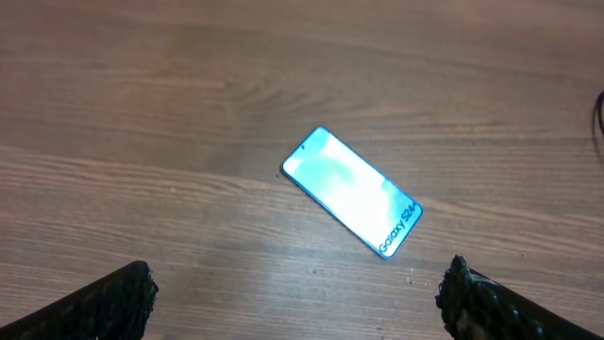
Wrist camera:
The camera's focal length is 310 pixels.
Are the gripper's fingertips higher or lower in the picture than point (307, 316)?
In the picture, the gripper's fingertips appear higher than point (307, 316).
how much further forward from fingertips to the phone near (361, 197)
Counting only the direction the gripper points, the phone near (361, 197) is ahead of the jaw tips by 22.6 cm.
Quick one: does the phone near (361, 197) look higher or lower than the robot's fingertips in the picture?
In the picture, the phone near (361, 197) appears higher than the robot's fingertips.
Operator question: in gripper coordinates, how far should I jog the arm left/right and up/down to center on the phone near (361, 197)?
The in-plane displacement from the gripper axis to the phone near (361, 197) amounts to 6.7 cm to the right and 10.8 cm down.
